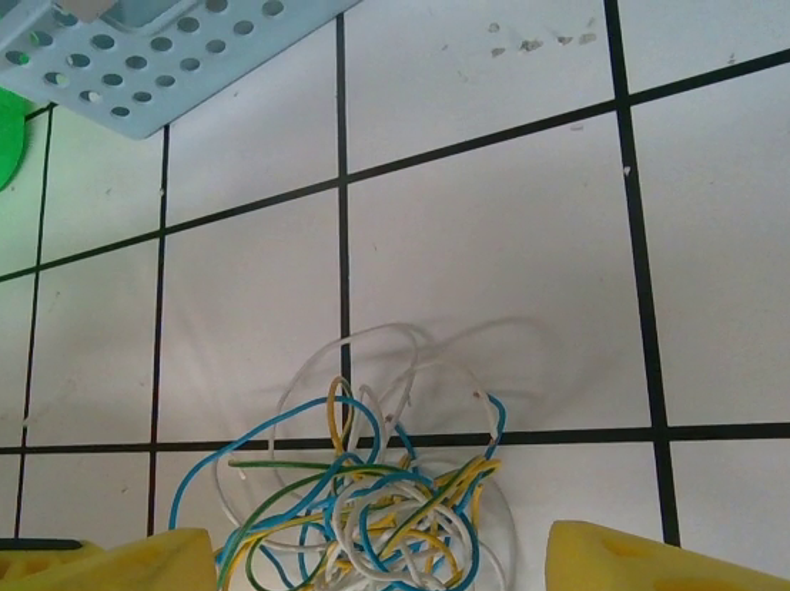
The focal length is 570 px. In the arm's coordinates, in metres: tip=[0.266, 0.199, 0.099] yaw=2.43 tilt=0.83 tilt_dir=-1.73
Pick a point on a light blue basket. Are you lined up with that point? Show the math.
Light blue basket: at (139, 67)
Spot straight below the gripper: (521, 515)
Offset right in the image ≈ -0.132 m
Offset up in the image ≈ 0.178 m
Image right, in the arm's axes = (cos(yaw), sin(yaw)) = (cos(2.43), sin(2.43)) = (-0.757, 0.653)
Image up, in the arm's axes = (-sin(yaw), cos(yaw)) = (-0.653, -0.757)
Move = offset right · image right + offset up · image up = -0.132 · (-0.757, 0.653) + 0.178 · (-0.653, -0.757) = (-0.016, -0.221) m
New position = tip + move = (0.266, 0.199) + (-0.016, -0.221) = (0.250, -0.022) m
Distance to move = √((-0.016)² + (-0.221)²) = 0.222 m
Lined up (within 0.02 m)? 0.222 ≥ 0.02, so no
